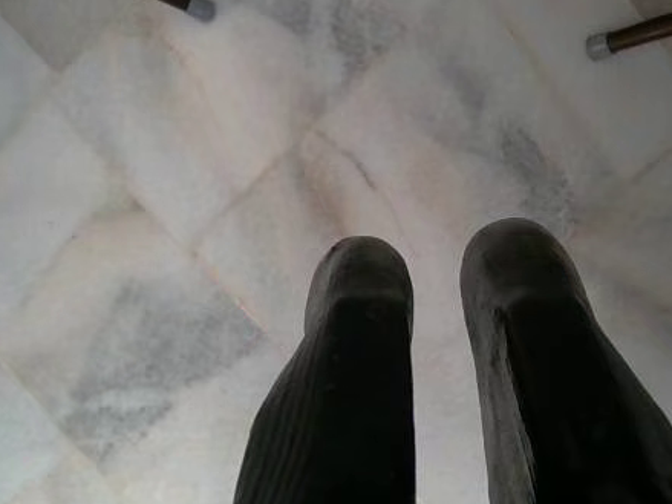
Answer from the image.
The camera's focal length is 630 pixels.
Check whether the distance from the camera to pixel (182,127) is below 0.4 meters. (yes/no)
No.
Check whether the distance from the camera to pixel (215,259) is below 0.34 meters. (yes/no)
No.
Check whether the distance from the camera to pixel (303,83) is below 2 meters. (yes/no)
Yes.
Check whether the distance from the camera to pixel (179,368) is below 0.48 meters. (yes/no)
No.
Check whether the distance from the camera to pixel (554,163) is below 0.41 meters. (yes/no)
No.
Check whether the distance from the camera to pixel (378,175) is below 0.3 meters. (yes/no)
No.
